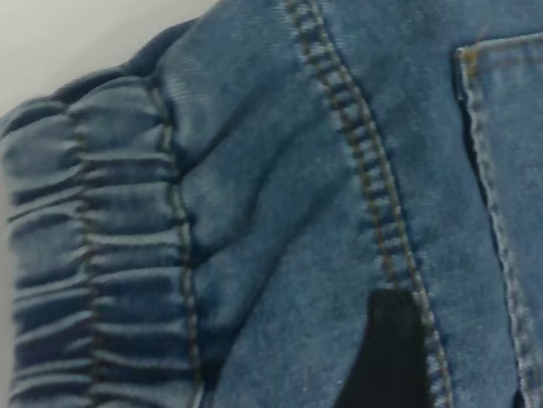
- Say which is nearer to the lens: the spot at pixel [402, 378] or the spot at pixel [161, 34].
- the spot at pixel [402, 378]
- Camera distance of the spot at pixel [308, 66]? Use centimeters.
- 22.4 cm
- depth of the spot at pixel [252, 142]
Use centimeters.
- 21.9 cm
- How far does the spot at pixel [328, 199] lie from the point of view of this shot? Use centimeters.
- 21.5 cm
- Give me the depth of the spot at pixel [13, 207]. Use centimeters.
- 21.2 cm
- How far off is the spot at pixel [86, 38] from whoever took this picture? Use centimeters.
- 23.7 cm
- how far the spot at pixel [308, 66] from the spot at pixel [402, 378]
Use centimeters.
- 14.1 cm
